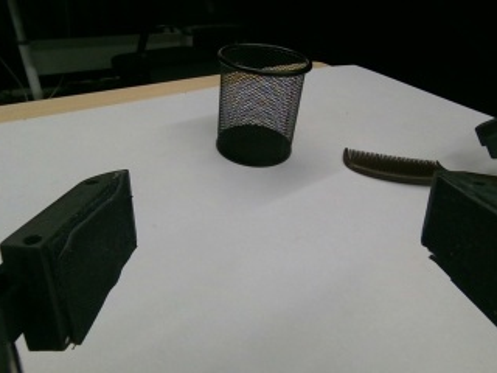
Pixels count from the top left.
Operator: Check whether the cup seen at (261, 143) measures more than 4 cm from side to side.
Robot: Yes
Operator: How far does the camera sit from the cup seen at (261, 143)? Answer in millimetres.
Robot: Around 330 mm
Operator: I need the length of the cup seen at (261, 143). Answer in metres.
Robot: Around 0.127 m
